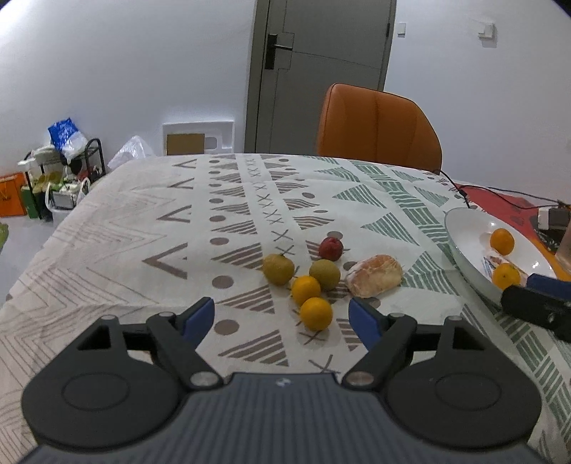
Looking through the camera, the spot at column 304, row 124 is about 160.5 centimeters away.
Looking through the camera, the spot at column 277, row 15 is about 115.2 centimeters away.
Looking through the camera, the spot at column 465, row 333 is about 7.5 centimeters away.
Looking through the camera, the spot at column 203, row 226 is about 27.9 centimeters away.
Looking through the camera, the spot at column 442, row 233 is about 32.9 centimeters away.
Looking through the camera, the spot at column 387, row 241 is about 29.3 centimeters away.
